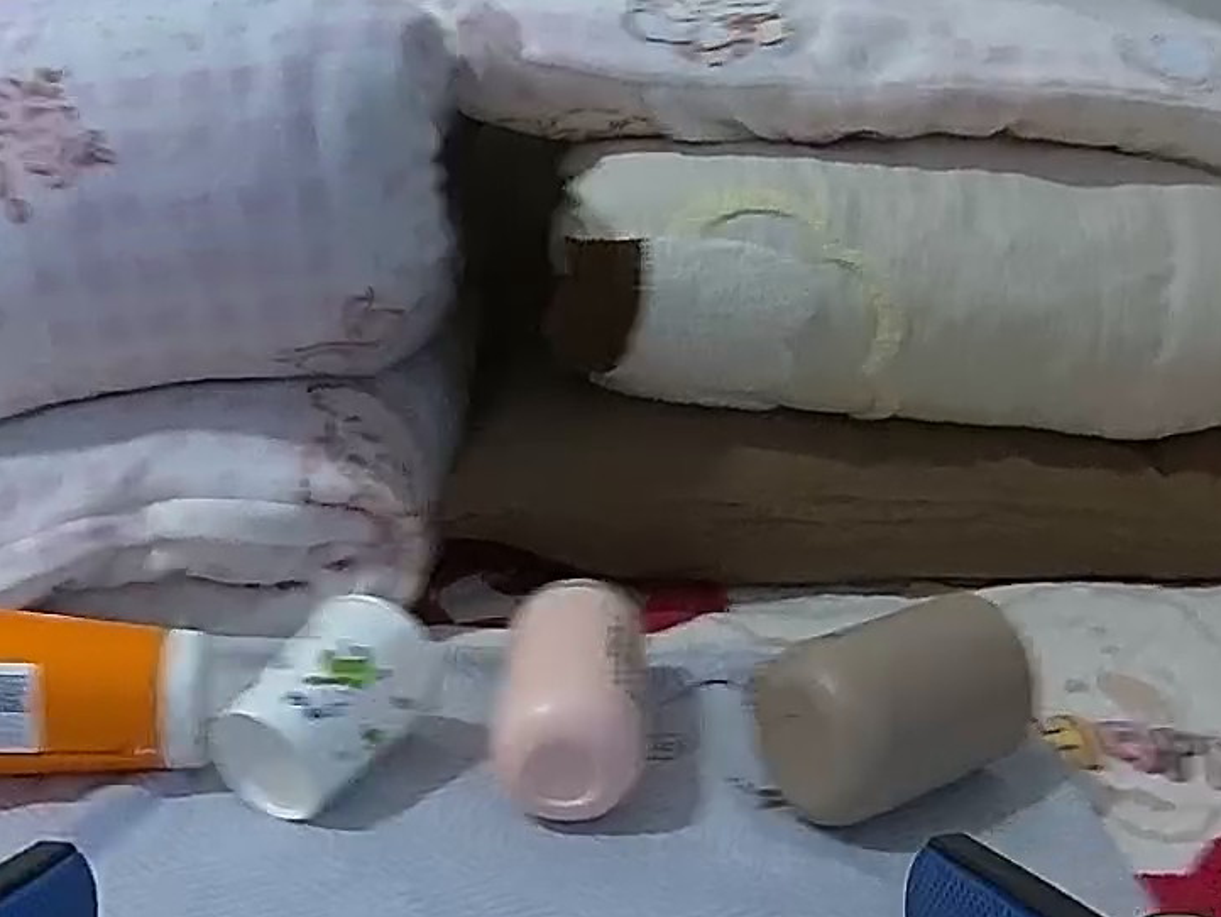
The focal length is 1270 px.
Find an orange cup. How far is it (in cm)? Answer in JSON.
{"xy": [38, 691], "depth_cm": 49.9}
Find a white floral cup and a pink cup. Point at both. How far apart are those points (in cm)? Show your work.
White floral cup: at (325, 704), depth ~ 49.5 cm
Pink cup: at (569, 721), depth ~ 48.3 cm
Difference across the image ~ 9.5 cm
Depth difference = 49.5 - 48.3 = 1.2 cm
Straight-line distance = sqrt(difference across the image**2 + depth difference**2) = sqrt(9.5**2 + 1.2**2) = 9.6 cm
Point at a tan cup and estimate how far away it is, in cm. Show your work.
Location: (890, 704)
Edge pixels: (864, 623), (925, 795)
Apparent size = sqrt((925 - 864)**2 + (795 - 623)**2) = 182 px
True size ~ 7.3 cm
Distance = focal length * true size / apparent size = 1270 * 7.3 / 182 = 50.9 cm
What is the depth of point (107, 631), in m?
0.523
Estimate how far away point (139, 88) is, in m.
0.557
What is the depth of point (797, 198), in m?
0.657
